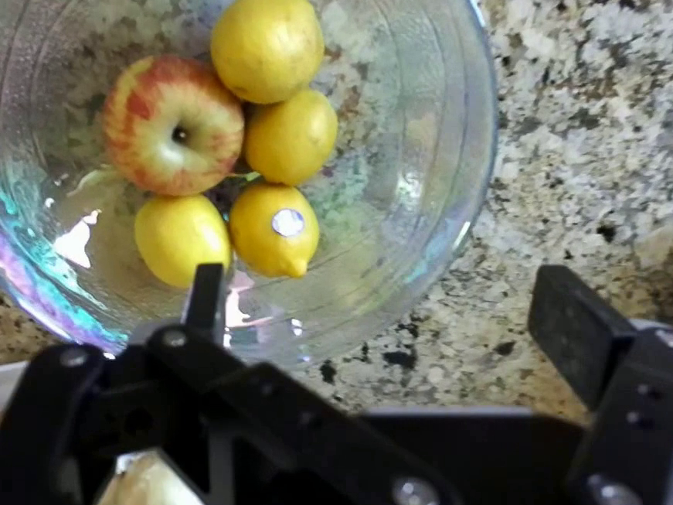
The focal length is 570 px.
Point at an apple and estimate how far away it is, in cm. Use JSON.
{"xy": [174, 115], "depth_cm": 31.0}
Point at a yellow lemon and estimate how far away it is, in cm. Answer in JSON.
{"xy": [181, 229], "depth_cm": 34.9}
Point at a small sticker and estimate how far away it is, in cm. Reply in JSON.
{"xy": [287, 220], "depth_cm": 35.5}
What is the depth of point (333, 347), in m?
0.363
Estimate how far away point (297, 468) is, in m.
0.078
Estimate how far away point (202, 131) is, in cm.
31.8
